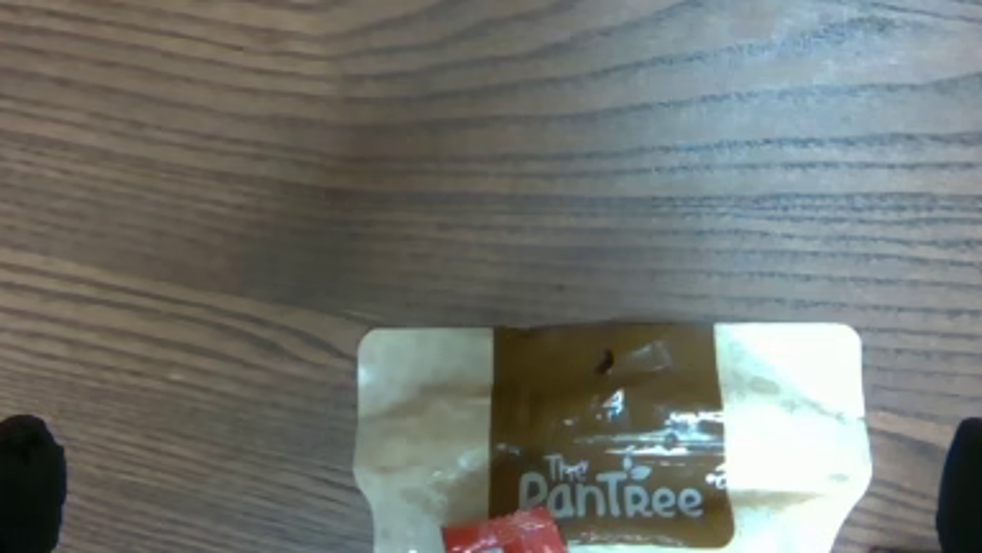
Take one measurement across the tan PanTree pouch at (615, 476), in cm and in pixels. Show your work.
True size ≈ 15.5 cm
Edge pixels: (356, 476), (868, 476)
Size in pixels = 868 − 356 = 512 px
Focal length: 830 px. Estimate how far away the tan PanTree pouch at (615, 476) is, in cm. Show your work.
Distance from the camera = focal length × true size / size in pixels = 830 × 15.5 / 512 = 25.1 cm
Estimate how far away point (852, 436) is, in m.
0.25
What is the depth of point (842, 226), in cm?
25.3
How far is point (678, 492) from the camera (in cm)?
24.2
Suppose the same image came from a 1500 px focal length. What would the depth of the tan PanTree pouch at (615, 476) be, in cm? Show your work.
Distance from the camera = focal length × true size / size in pixels = 1500 × 15.5 / 512 = 45.4 cm
